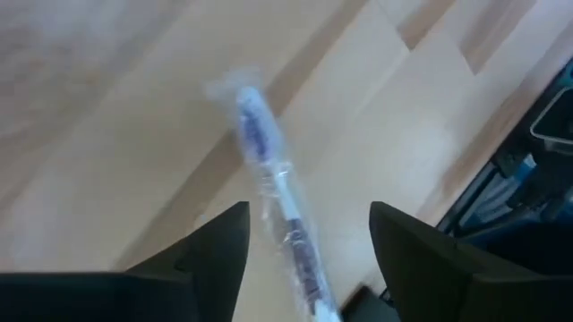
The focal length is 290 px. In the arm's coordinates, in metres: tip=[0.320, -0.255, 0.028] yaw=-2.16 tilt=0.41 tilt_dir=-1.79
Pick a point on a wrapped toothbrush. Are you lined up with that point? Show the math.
Wrapped toothbrush: pixel (273, 191)
Where the gripper would land: (280, 188)
Gap right in the image ~ -0.004 m
Gap up in the image ~ -0.001 m
Image right, in the arm's axes = (cos(yaw), sin(yaw)) = (cos(-2.16), sin(-2.16)) = (-0.556, -0.831)
Image up, in the arm's axes = (-sin(yaw), cos(yaw)) = (0.831, -0.556)
Move = gap right * image right + gap up * image up = -0.004 * (-0.556, -0.831) + (-0.001) * (0.831, -0.556) = (0.001, 0.004) m
Goal = tip + move = (0.320, -0.255) + (0.001, 0.004) = (0.321, -0.251) m
Distance to move = sqrt(0.001**2 + 0.004**2) = 0.004 m
Lined up (within 0.02 m)? 0.004 < 0.02, so yes
